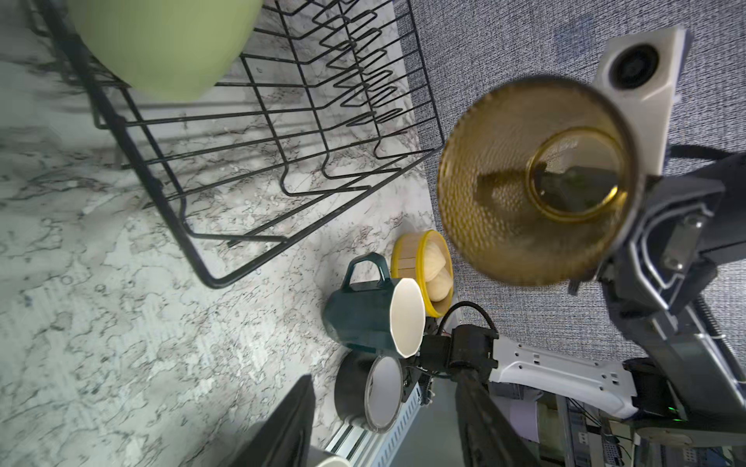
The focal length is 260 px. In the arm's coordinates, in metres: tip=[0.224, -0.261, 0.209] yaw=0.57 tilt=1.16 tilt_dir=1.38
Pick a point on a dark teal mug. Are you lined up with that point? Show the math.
Dark teal mug: at (374, 313)
Going straight down, the gripper lands at: (155, 353)
Offset right in the picture ≈ 0.153 m
Offset up in the picture ≈ 0.026 m
Picture right, in the arm's axes = (cos(yaw), sin(yaw)) = (cos(0.57), sin(0.57)) = (0.842, 0.540)
Picture up, in the arm's axes = (-sin(yaw), cos(yaw)) = (-0.540, 0.842)
Move = offset right · picture right + offset up · picture up = 0.153 · (0.842, 0.540) + 0.026 · (-0.540, 0.842) = (0.115, 0.105) m
Goal = tip + move = (0.224, -0.261) + (0.115, 0.105) = (0.339, -0.156) m
Distance to move = √(0.115² + 0.105²) = 0.156 m
Lined up (within 0.02 m)? 0.156 ≥ 0.02, so no
